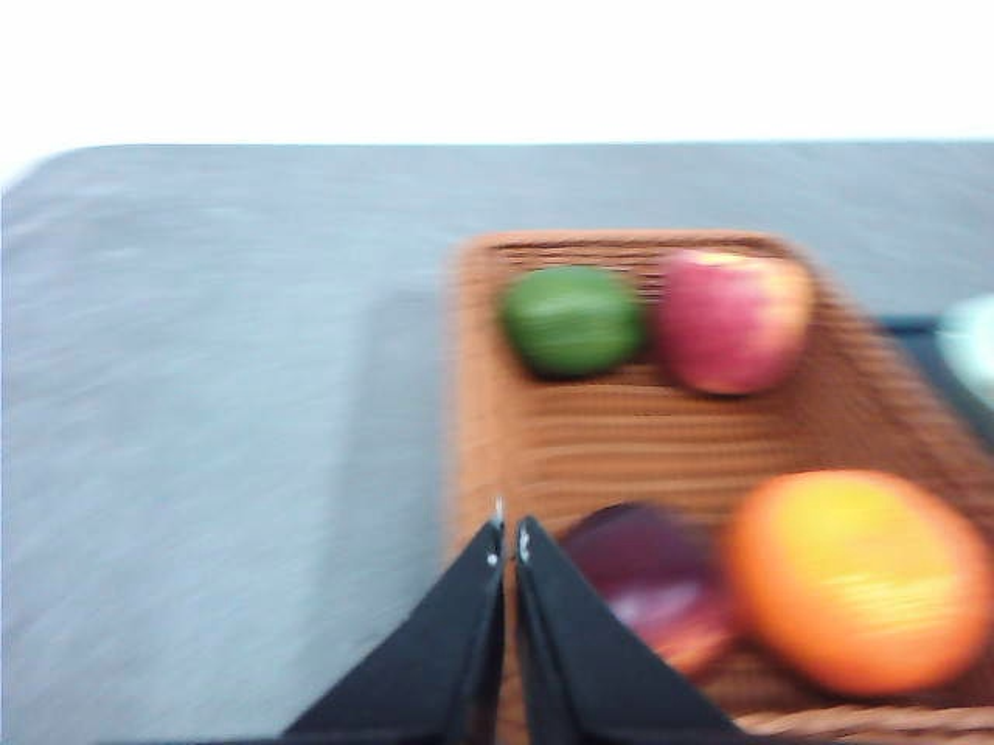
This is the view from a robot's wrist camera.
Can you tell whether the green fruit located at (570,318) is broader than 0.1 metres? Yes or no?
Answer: no
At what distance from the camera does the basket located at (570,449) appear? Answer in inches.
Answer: 13.4 inches
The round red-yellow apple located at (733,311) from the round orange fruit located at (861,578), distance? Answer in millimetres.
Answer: 147 millimetres
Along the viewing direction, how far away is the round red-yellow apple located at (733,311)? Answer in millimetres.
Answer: 331 millimetres
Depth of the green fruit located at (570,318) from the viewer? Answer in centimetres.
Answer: 35.1 centimetres
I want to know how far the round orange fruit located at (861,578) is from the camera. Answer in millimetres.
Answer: 215 millimetres
